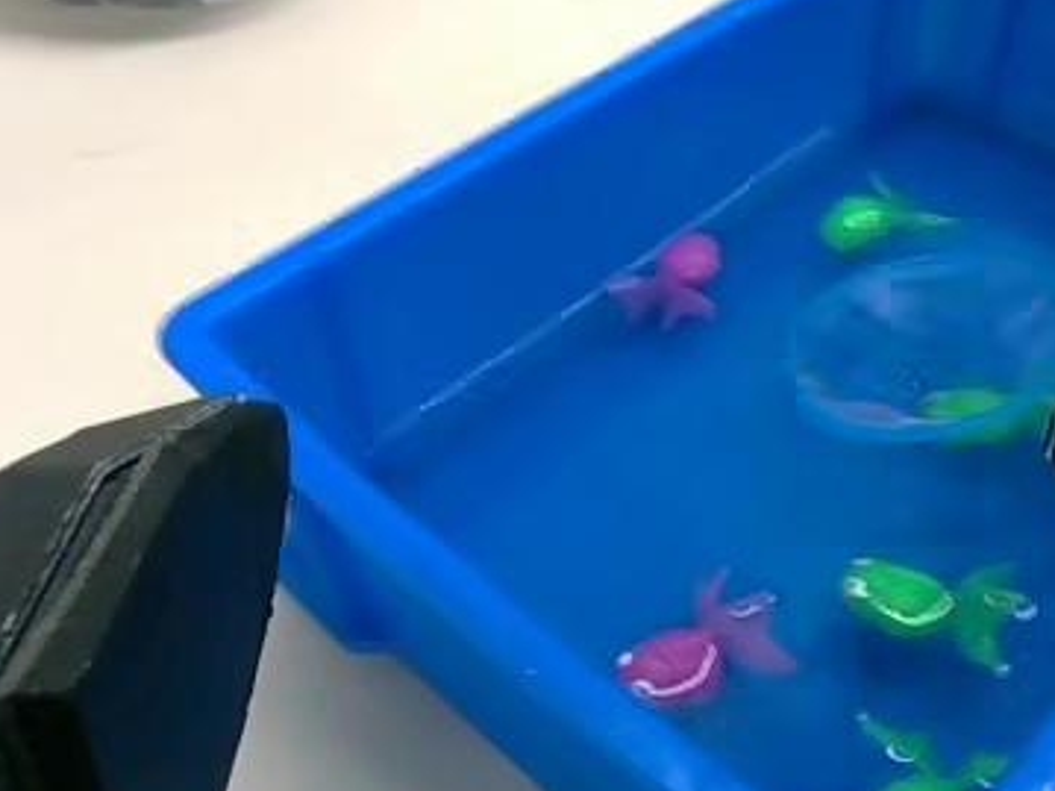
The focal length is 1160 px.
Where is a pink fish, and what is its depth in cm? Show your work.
Location: (689, 263)
Edge pixels: (630, 319), (718, 261)
Size in the image = sqrt((718 - 630)^2 + (319 - 261)^2) = 105 px
Real size: about 3.1 cm
Depth = focal length * real size / size in the image = 1160 * 3.1 / 105 = 34.2 cm
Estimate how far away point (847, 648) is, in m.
0.243
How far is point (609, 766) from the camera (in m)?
0.184
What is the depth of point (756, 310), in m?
0.323
